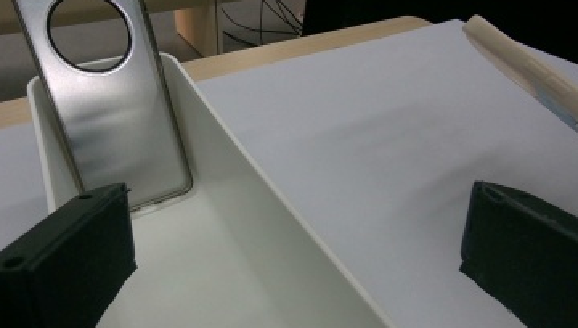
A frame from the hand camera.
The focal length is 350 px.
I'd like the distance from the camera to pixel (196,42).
It's roughly 193.7 centimeters from the lens.

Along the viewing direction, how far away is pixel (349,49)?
52.7 centimeters from the camera.

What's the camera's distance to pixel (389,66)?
Looks like 49.1 centimeters.

